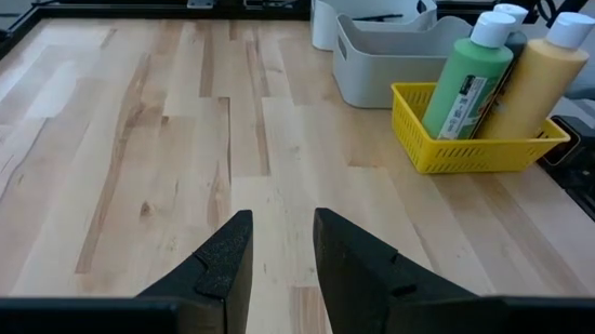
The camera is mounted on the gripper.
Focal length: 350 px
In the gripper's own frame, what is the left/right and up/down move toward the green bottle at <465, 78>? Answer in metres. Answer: 0.182 metres to the right, then 0.020 metres up
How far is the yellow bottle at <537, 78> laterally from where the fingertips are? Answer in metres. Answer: 0.253 metres to the right
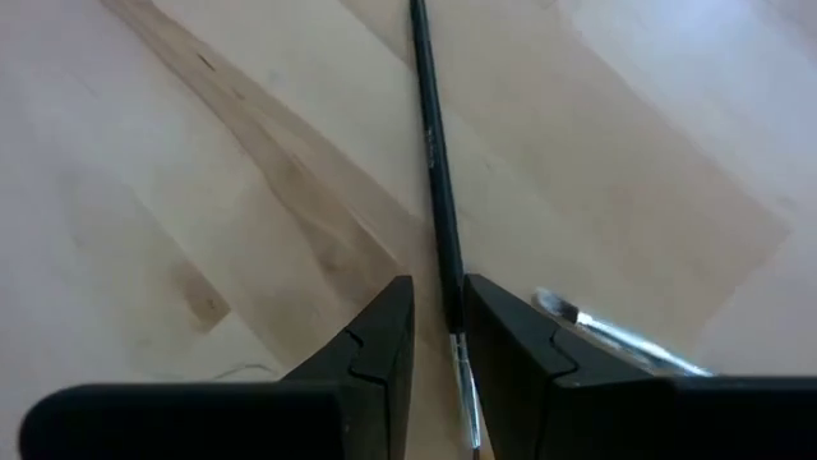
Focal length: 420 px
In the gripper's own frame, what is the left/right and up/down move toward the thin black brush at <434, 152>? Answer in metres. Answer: 0.003 metres to the left, then 0.034 metres up
